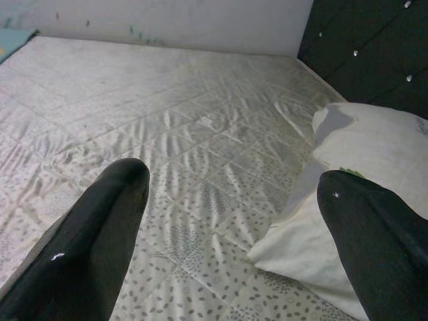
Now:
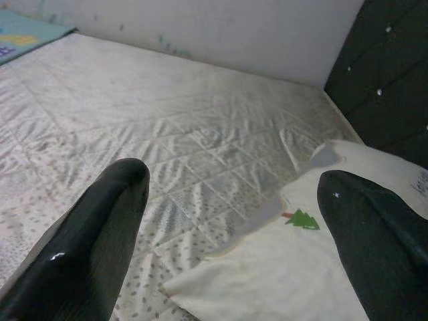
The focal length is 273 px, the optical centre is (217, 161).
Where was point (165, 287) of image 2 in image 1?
[250, 256]
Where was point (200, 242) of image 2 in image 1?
[252, 215]
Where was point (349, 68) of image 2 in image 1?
[320, 34]
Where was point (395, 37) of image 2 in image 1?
[362, 1]
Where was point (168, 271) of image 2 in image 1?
[236, 245]
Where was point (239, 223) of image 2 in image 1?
[276, 192]
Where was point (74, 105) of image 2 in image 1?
[77, 112]
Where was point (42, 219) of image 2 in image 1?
hidden
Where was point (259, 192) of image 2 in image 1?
[281, 162]
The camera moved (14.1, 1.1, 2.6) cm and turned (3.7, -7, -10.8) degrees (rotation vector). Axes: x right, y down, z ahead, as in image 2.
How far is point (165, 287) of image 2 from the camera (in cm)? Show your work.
Same point in image 1: (250, 256)
Lens distortion: small
Corrected for the turn = (250, 256) rotated by (-3.7, 7, 10.8) degrees = (264, 286)
Shift in x = 264 − 165 = 99 px
Pixels from centre = 264 − 217 = 47 px
Depth = (focal length × move right − pixels from centre × move ahead) ÷ shift = (273 × 14.1 − 47 × 2.6) ÷ 99 = (3849.3 − 122.2) ÷ 99 = 3727.1 ÷ 99 = 37.6 cm
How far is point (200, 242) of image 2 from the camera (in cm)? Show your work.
Same point in image 1: (252, 215)
Lens distortion: small
Corrected for the turn = (252, 215) rotated by (-3.7, 7, 10.8) degrees = (274, 244)
Shift in x = 274 − 200 = 74 px
Pixels from centre = 274 − 217 = 57 px
Depth = (focal length × move right − pixels from centre × move ahead) ÷ shift = (273 × 14.1 − 57 × 2.6) ÷ 74 = (3849.3 − 148.2) ÷ 74 = 3701.1 ÷ 74 = 50.0 cm
